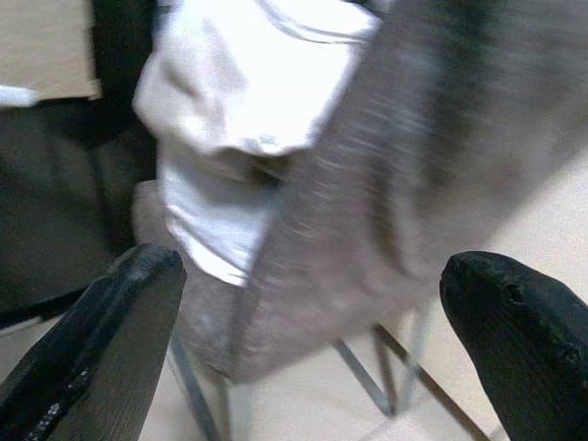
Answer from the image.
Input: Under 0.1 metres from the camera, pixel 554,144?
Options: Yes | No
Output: No
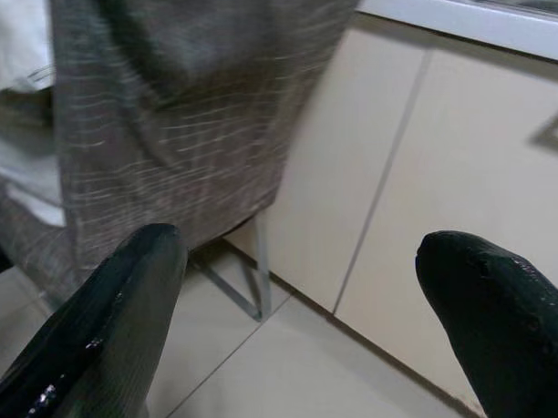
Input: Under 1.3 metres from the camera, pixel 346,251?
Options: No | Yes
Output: Yes
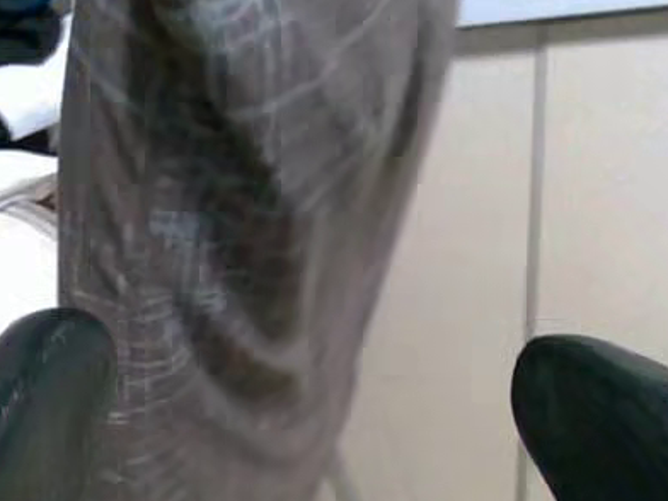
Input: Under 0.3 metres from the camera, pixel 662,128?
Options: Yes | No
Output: No
